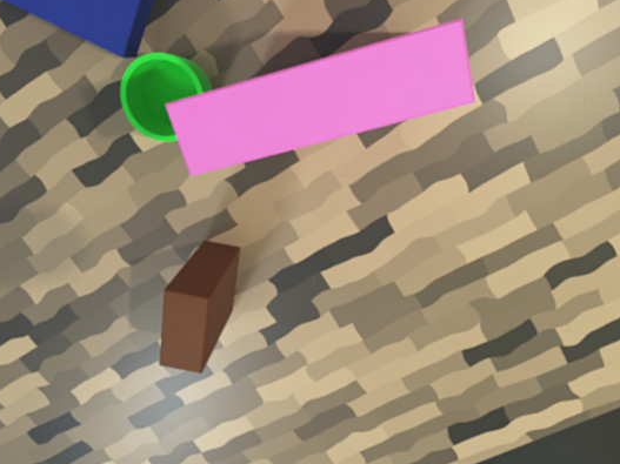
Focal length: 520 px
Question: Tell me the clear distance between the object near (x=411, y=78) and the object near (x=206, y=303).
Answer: Around 94 mm.

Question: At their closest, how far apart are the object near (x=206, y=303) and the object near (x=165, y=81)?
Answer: Around 76 mm.

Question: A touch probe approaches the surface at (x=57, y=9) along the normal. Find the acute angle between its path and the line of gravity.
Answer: Around 0 degrees.

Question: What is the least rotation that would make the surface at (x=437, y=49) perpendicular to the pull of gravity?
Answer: Around 0 degrees.

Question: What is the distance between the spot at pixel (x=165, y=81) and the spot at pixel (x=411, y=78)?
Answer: Around 213 mm.

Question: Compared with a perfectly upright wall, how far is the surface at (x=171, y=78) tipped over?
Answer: Around 90 degrees.

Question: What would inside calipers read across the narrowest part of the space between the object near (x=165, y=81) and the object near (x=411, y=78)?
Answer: Around 26 mm.

